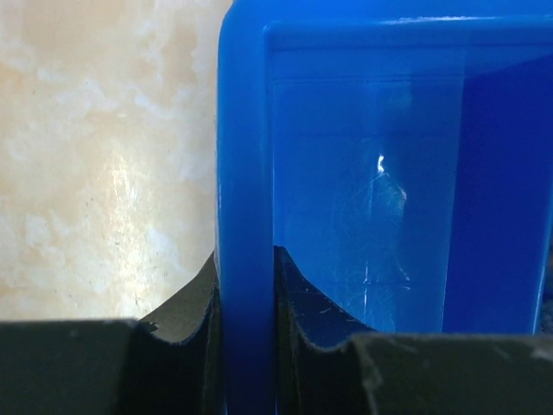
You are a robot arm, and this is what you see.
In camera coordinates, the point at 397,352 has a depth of 41 millimeters.
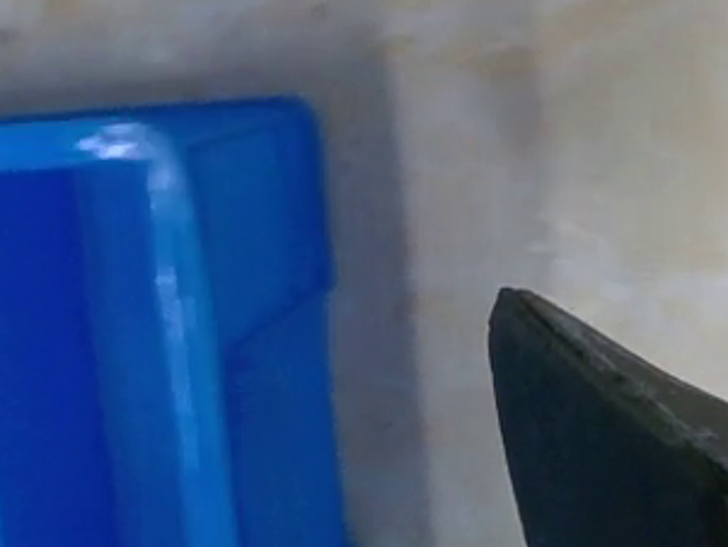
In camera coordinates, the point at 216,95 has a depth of 302 millimeters.
